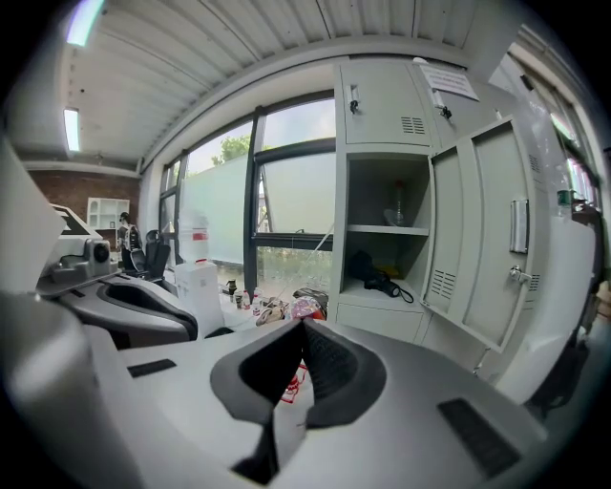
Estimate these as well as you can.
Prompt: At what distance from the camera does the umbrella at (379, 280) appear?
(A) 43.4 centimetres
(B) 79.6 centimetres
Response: (A)

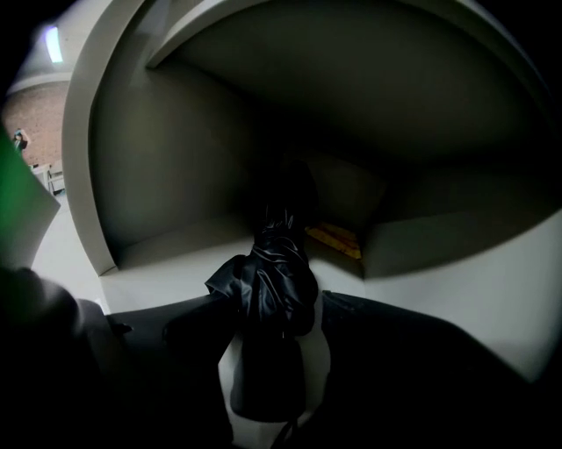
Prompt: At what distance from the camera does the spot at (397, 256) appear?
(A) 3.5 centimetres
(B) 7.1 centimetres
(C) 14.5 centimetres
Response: (C)

